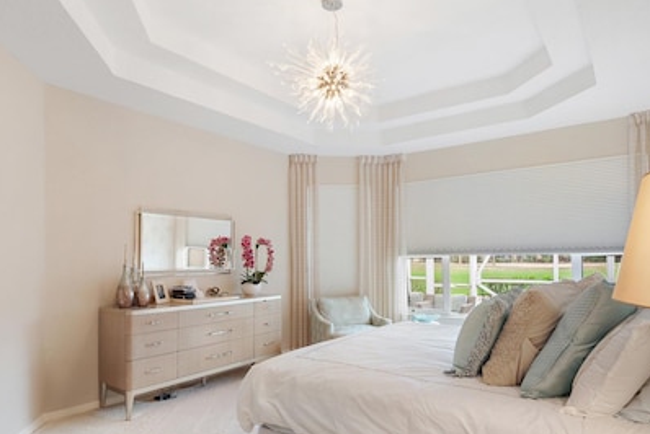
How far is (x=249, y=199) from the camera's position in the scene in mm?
4843

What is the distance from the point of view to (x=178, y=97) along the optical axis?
11.9 ft

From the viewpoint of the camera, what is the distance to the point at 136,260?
3.70m

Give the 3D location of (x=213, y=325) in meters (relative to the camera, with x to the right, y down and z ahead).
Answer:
(-1.03, 1.01, 3.79)

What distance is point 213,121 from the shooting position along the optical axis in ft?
13.7

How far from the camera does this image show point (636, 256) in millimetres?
836

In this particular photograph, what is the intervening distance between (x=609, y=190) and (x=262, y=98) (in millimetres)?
3408

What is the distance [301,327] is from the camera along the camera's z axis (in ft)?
16.7

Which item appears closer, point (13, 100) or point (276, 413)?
point (276, 413)

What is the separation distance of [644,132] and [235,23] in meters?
3.65

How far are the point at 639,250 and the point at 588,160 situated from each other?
13.2 feet

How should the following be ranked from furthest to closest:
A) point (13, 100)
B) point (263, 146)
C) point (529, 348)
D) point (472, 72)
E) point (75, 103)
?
point (263, 146), point (472, 72), point (75, 103), point (13, 100), point (529, 348)

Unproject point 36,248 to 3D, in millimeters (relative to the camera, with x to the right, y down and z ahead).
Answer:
(-2150, 246, 3069)

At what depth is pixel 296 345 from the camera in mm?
5081

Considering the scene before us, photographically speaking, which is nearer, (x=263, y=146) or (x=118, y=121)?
(x=118, y=121)

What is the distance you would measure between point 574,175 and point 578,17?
78.8 inches

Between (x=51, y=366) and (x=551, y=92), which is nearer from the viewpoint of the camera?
(x=51, y=366)

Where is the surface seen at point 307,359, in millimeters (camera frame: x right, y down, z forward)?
(-100, 793, 2279)

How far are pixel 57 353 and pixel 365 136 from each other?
12.4 ft

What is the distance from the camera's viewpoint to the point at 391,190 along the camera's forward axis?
17.6ft

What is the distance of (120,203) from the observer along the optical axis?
3.66 m

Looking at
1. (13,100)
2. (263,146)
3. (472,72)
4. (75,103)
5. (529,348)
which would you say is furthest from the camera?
(263,146)

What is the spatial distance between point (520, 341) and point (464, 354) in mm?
255
